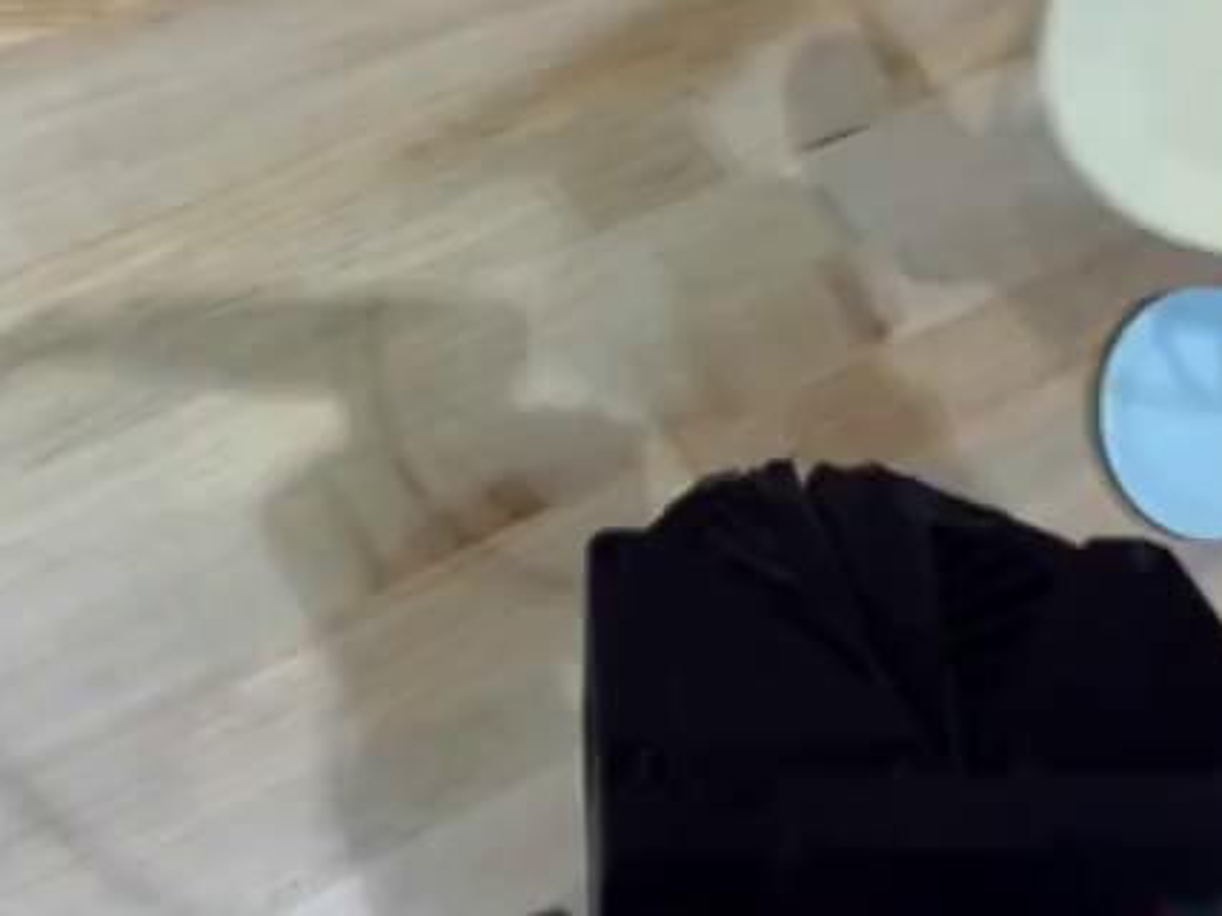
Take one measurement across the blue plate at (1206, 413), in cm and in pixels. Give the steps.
True span ≈ 11.5 cm
Opposite edges: (1203, 287), (1203, 539)
Span in pixels = 539 − 287 = 252 px
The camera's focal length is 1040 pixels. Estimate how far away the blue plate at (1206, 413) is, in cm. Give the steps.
Distance from the camera = focal length × true span ÷ span in pixels = 1040 × 11.5 ÷ 252 = 47.5 cm
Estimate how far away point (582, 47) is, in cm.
41.5
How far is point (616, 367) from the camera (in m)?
0.414
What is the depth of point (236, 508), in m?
0.378
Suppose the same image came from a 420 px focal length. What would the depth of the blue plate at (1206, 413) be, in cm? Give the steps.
Distance from the camera = focal length × true span ÷ span in pixels = 420 × 11.5 ÷ 252 = 19.2 cm
